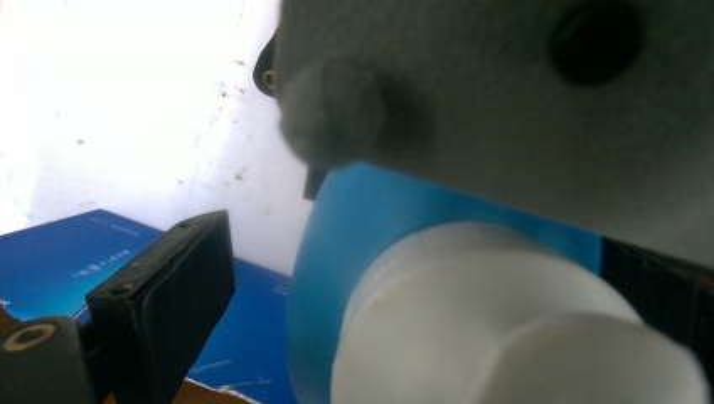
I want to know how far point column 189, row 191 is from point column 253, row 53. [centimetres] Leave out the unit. 14.4
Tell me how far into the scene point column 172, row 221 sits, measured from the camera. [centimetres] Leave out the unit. 36.1
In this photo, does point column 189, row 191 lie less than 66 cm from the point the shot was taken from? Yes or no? yes
